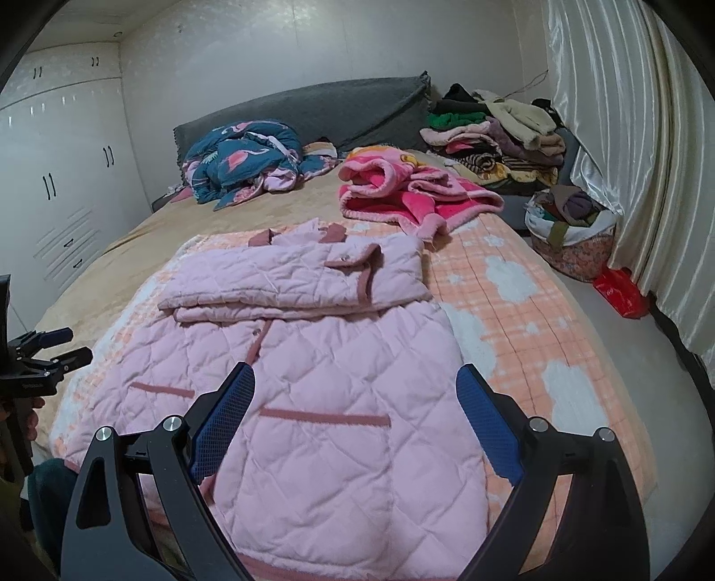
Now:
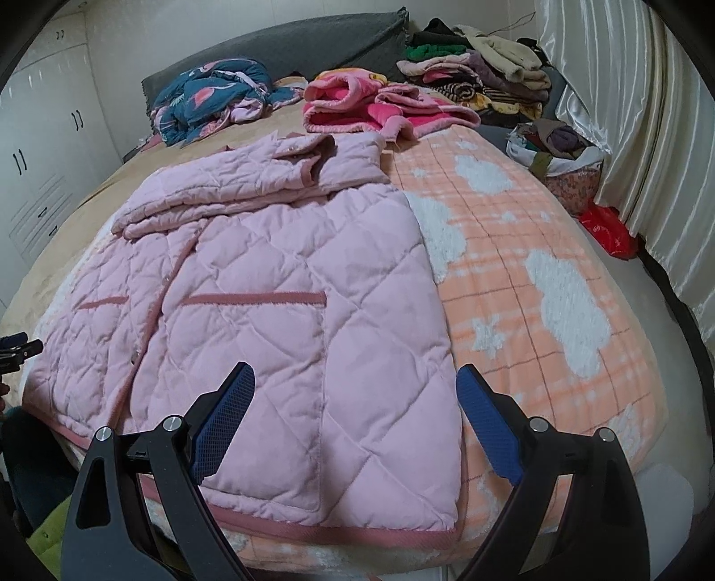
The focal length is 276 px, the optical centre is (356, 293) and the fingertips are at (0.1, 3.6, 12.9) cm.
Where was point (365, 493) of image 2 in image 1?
[423, 557]
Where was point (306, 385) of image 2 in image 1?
[381, 489]
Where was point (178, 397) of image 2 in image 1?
[269, 496]
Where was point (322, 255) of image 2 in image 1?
[384, 382]
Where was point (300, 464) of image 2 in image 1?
[379, 542]
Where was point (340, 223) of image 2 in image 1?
[396, 348]
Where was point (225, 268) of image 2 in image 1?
[296, 383]
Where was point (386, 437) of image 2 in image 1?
[439, 522]
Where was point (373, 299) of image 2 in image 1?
[428, 423]
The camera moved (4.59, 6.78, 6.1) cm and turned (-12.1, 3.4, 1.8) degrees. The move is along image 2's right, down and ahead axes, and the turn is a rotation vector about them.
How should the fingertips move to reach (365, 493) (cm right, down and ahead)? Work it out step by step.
Match in image 1: (423, 557)
Lens distortion: too large to triangulate
Estimated depth ≈ 12.1 cm
Right of the camera ≈ 0.5 cm
Down from the camera ≈ 10.9 cm
From the fingertips = (right, down, depth) - fingertips = (0.5, 10.9, 12.1) - (0.1, 3.6, 12.9) = (0.4, 7.3, -0.8) cm
Would the fingertips close on that exact spot? no
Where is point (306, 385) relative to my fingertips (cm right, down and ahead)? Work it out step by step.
Match in image 1: (381, 489)
Lens distortion: too large to triangulate
Estimated depth ≈ 16.8 cm
Right of the camera ≈ -3.2 cm
Down from the camera ≈ 5.9 cm
From the fingertips = (right, down, depth) - fingertips = (-3.2, 5.9, 16.8) - (0.1, 3.6, 12.9) = (-3.3, 2.3, 3.9) cm
Would the fingertips close on that exact spot? no
